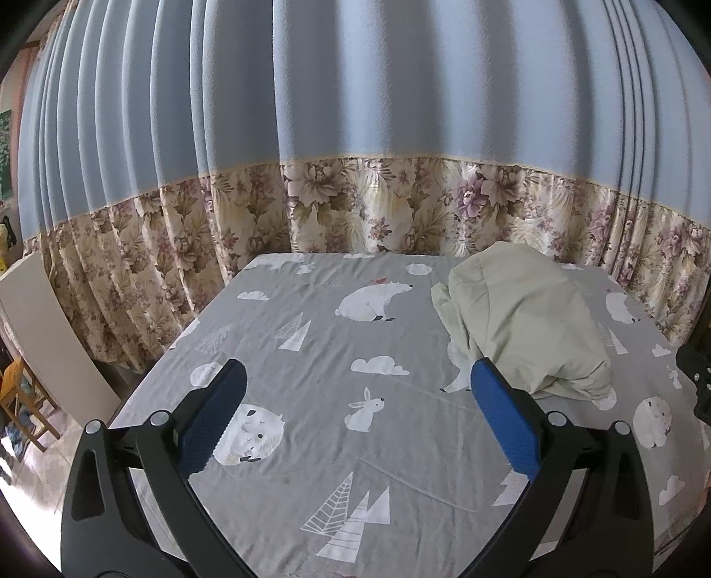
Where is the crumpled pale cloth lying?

It is lying on the grey printed sheet, towards the far right, near the curtain.

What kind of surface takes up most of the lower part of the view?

It is a flat surface covered with a grey sheet printed with white animals, clouds and trees.

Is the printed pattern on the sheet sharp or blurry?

Sharp

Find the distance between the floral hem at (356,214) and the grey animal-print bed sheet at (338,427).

56.8 centimeters.

